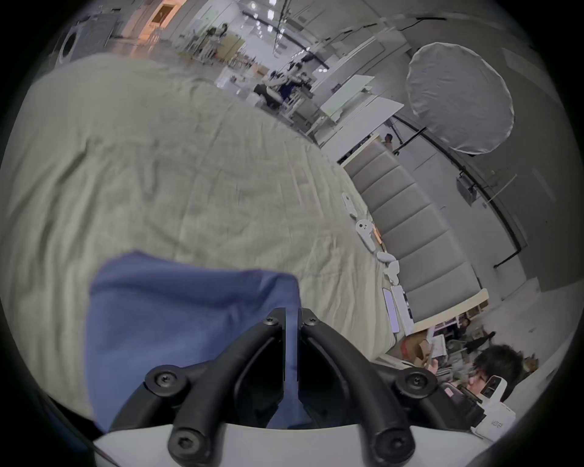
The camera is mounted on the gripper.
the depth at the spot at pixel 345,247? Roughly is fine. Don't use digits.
forty-nine centimetres

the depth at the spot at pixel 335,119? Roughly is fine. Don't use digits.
three hundred thirteen centimetres

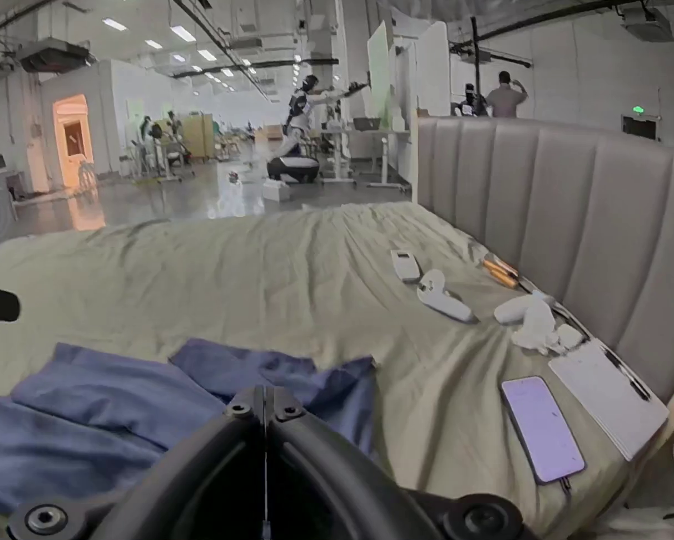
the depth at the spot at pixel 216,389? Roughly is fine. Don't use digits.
thirty-nine centimetres

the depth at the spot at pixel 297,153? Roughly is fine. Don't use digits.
four hundred twenty centimetres

